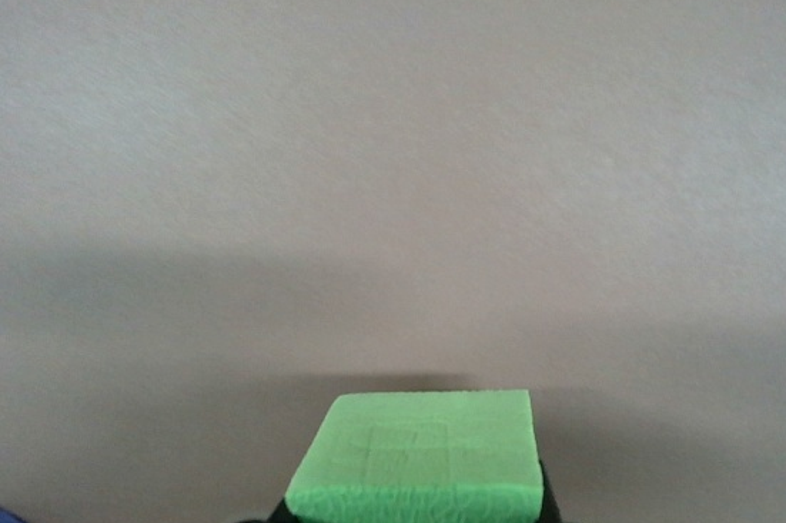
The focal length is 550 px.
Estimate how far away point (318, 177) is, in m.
0.206
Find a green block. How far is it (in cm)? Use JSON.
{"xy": [414, 492], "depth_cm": 12.1}
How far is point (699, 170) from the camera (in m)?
0.209
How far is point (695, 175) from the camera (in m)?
0.209
